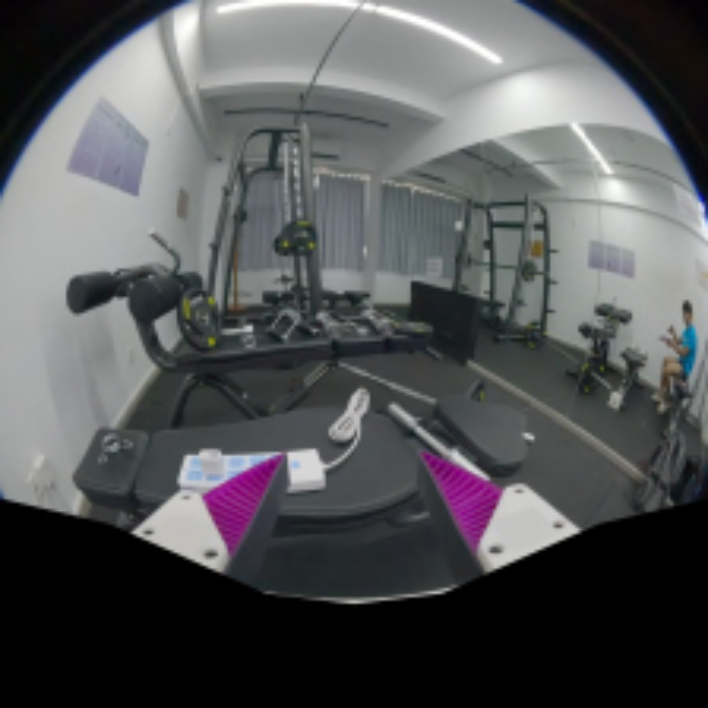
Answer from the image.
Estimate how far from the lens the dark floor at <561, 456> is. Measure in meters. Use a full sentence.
In camera coordinates, the dark floor at <561, 456> has a depth of 1.28 metres.
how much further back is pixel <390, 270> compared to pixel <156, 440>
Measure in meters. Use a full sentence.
The extra depth of pixel <390, 270> over pixel <156, 440> is 4.64 metres.
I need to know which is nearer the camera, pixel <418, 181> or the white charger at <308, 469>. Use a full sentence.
Between the white charger at <308, 469> and pixel <418, 181>, the nearer to the camera turns out to be the white charger at <308, 469>.
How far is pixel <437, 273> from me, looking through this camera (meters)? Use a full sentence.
The camera sees pixel <437, 273> at a depth of 3.09 metres.
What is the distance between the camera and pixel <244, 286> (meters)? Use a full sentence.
As far as I can tell, pixel <244, 286> is 4.38 metres from the camera.
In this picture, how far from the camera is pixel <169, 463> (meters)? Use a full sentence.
As far as I can tell, pixel <169, 463> is 0.48 metres from the camera.
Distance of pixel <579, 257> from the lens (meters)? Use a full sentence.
In camera coordinates, pixel <579, 257> has a depth of 3.34 metres.
